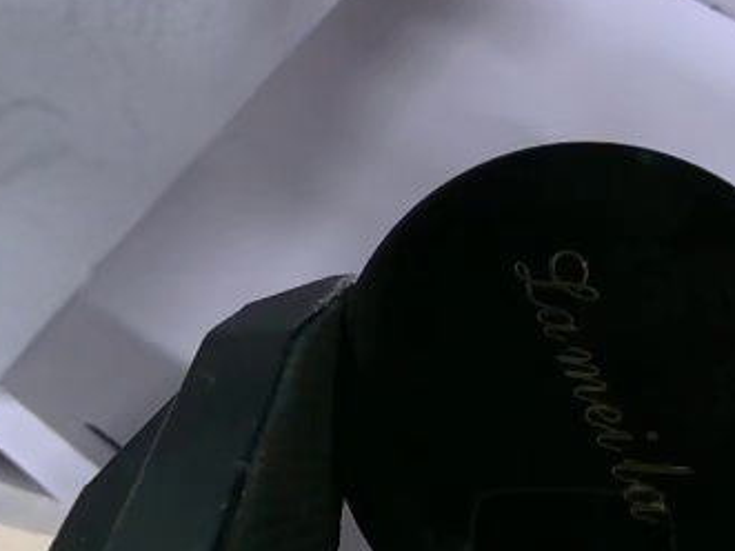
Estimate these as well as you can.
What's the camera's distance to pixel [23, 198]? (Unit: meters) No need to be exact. 0.09
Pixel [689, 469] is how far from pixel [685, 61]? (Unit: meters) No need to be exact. 0.11
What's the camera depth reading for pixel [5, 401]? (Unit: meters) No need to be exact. 0.11
